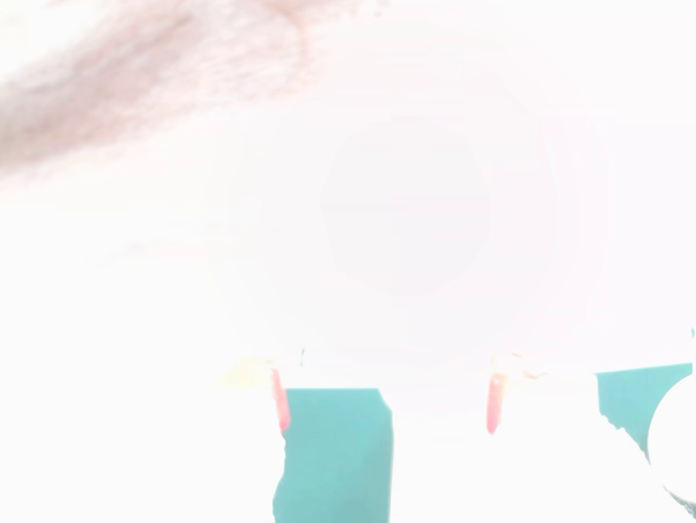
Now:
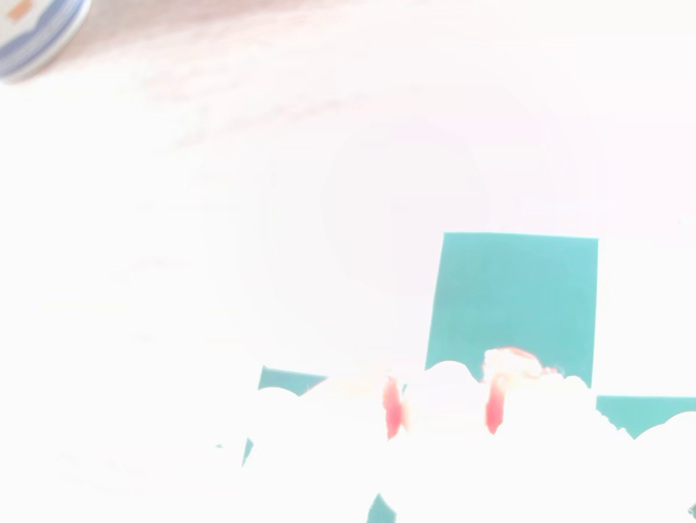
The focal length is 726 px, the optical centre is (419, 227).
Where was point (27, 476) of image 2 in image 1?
out of view
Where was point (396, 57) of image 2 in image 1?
[200, 189]
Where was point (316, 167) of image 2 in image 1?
[118, 319]
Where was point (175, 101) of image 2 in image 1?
[7, 250]
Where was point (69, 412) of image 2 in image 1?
out of view
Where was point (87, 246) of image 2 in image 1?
out of view
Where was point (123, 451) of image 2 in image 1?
out of view
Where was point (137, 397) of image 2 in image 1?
out of view
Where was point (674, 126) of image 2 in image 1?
[500, 237]
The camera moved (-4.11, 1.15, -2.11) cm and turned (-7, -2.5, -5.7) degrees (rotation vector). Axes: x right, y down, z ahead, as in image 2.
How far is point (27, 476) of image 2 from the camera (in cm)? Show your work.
Same point in image 1: out of view, so can't triangulate
Depth ≈ 15.7 cm
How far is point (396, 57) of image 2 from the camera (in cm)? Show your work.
Same point in image 1: (200, 189)
Lens distortion: too large to triangulate
Depth ≈ 20.4 cm
